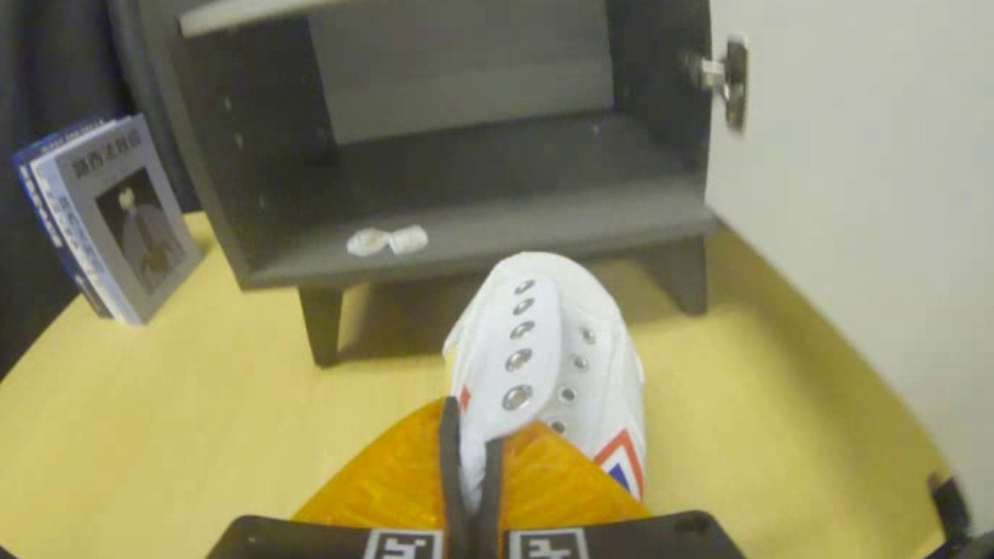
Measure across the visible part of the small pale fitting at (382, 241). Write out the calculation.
True size ≈ 6.1 cm
Edge pixels: (346, 244), (427, 239)
Size in pixels = √((427 - 346)² + (244 - 239)²) = 81 px
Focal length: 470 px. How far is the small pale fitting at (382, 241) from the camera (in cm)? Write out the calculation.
Distance = focal length · true size / size in pixels = 470 · 6.1 / 81 = 35.4 cm
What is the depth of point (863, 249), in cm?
16.0
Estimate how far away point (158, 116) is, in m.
0.699
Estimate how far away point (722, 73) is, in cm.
24.5
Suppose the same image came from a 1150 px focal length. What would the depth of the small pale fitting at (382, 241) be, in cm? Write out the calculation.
Distance = focal length · true size / size in pixels = 1150 · 6.1 / 81 = 86.6 cm
